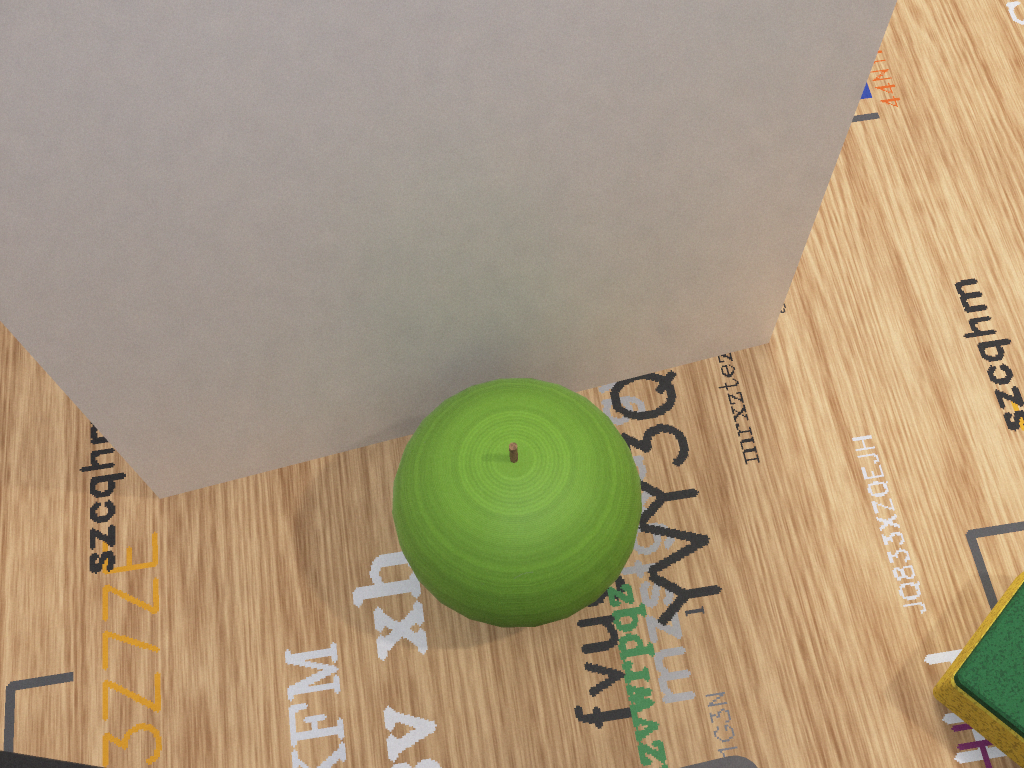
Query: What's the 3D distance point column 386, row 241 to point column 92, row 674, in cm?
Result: 19.7 centimeters.
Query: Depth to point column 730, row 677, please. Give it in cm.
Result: 39.3 centimeters.
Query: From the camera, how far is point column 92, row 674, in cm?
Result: 40.0 centimeters.
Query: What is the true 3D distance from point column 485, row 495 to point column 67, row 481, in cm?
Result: 18.1 centimeters.
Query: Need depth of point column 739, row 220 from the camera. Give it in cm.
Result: 35.8 centimeters.
